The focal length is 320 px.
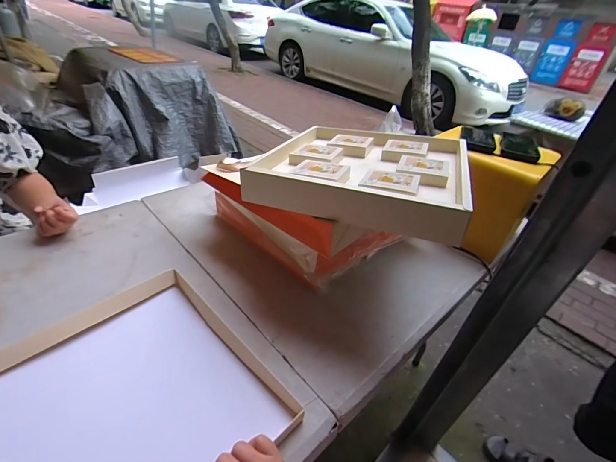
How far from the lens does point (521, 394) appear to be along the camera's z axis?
4.426 ft

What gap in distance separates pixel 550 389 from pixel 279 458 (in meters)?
1.558

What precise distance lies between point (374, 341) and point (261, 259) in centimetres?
28.0

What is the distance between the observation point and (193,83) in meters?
1.909

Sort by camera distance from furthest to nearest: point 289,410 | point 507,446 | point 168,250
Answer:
point 507,446 → point 168,250 → point 289,410

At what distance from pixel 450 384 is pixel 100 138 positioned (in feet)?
5.577

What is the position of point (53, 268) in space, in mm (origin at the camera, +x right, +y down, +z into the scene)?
(-502, 74, 627)

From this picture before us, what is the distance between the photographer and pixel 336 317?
57.5 centimetres

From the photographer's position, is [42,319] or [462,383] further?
[462,383]

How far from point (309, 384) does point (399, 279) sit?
1.034 ft

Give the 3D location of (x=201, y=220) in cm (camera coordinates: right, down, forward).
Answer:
(-27.0, -2.5, 80.6)

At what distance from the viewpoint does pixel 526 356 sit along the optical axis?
1.473m

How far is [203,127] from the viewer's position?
2012mm

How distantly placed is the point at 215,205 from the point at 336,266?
1.319 ft

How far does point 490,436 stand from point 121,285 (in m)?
1.315

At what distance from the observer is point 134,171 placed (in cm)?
135.1

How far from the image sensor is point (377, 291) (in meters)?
0.652

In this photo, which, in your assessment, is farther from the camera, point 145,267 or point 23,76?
point 23,76

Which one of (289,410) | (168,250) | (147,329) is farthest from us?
(168,250)

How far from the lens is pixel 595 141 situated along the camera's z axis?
474mm

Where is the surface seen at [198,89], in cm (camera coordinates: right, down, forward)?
(-66.6, -86.0, 192.7)

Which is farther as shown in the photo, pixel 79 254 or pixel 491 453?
pixel 491 453

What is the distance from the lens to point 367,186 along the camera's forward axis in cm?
48.2
